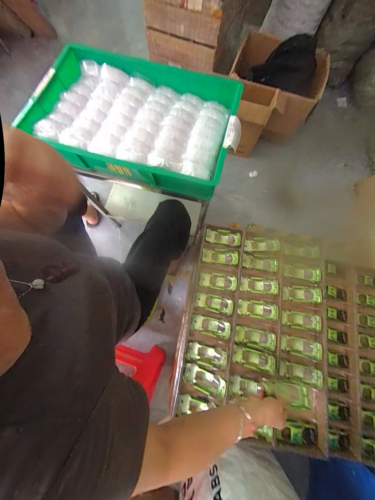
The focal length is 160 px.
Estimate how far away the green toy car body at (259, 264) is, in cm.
60.5
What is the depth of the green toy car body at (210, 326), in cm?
54.3
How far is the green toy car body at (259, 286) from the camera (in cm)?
58.5
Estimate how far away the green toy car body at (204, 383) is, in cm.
50.3
